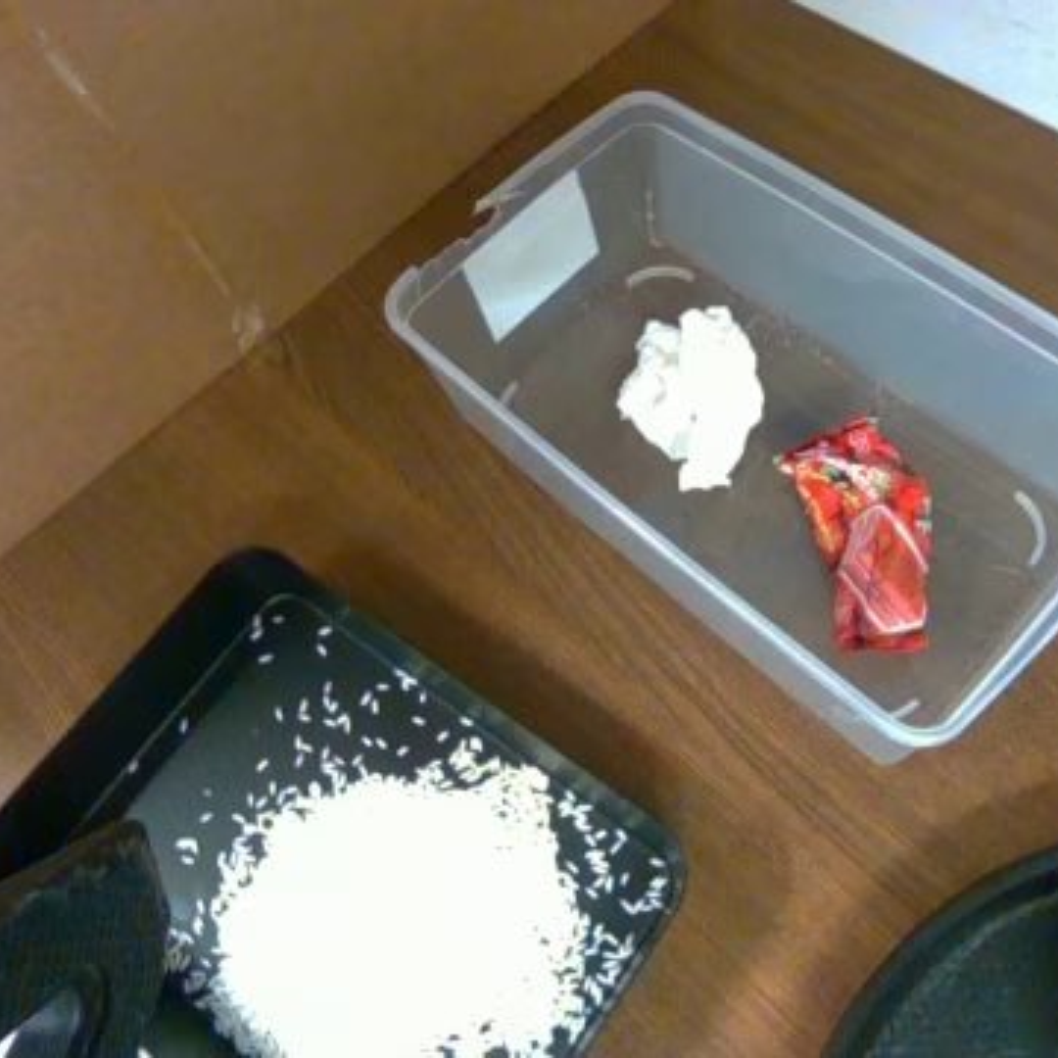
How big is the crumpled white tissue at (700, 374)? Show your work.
True size ≈ 8.1 cm
Opposite edges: (670, 457), (727, 305)
Size in pixels = √((727 − 670)² + (457 − 305)²) = 162 px
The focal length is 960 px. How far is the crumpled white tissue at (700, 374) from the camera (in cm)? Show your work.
Depth = focal length × true size / size in pixels = 960 × 8.1 / 162 = 48.0 cm
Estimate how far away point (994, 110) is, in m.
0.594
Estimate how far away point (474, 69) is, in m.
0.564
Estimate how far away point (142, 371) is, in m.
0.515
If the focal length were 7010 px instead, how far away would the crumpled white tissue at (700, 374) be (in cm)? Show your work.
Depth = focal length × true size / size in pixels = 7010 × 8.1 / 162 = 350.5 cm
